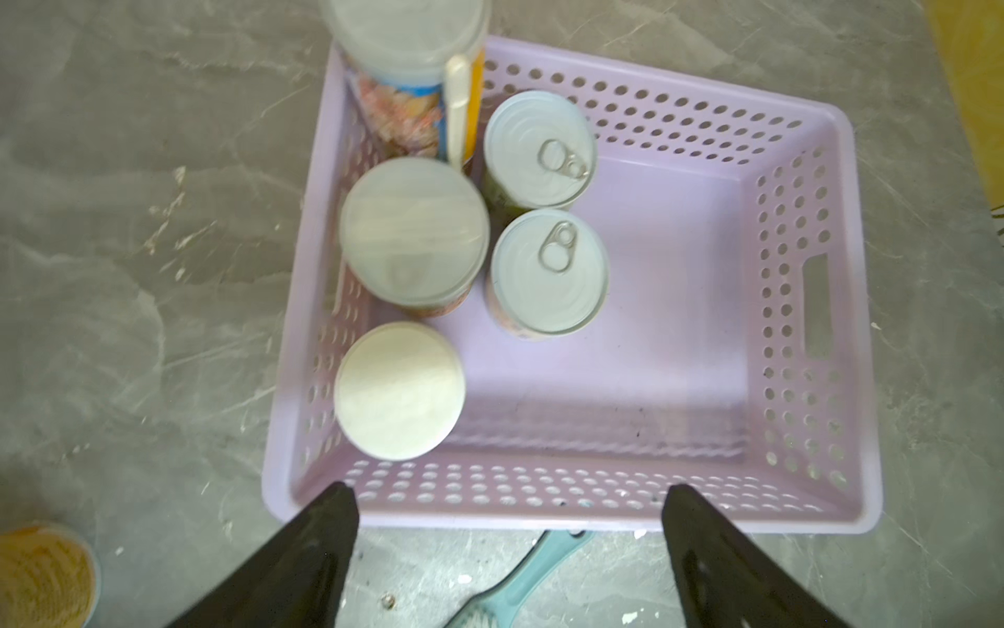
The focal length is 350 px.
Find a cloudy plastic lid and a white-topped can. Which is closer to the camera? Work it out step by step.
Cloudy plastic lid: at (413, 223), depth ~ 18.1 cm
White-topped can: at (549, 276), depth ~ 21.6 cm
Comparison: 18.1 < 21.6
Closer to the camera: cloudy plastic lid
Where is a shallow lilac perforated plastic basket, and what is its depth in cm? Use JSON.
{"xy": [709, 387], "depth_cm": 28.7}
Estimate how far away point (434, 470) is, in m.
0.217
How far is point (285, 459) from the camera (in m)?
0.163
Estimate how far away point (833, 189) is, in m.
0.238
